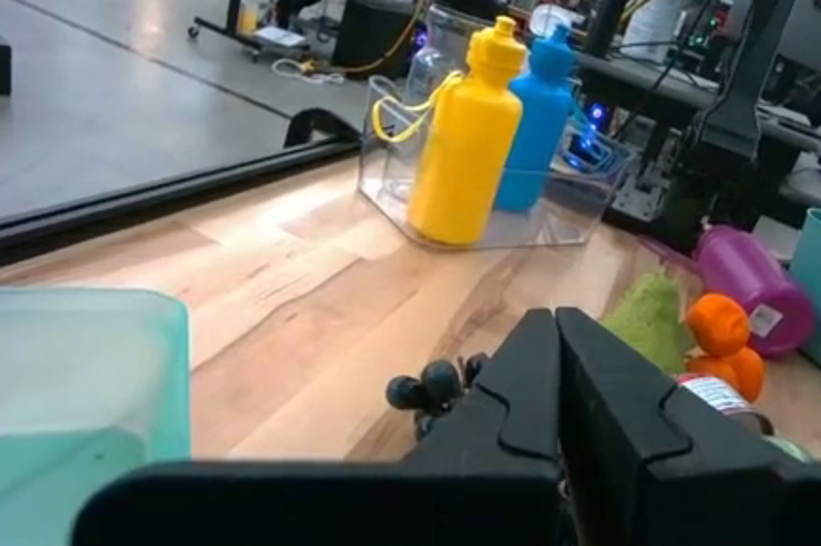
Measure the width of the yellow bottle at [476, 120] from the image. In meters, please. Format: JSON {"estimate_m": 0.067}
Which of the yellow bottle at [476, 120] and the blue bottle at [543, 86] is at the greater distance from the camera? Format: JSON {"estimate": "blue bottle"}
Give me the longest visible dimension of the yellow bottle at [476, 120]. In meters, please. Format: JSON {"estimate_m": 0.190}
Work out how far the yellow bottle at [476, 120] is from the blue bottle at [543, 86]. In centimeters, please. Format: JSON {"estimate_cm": 14.0}
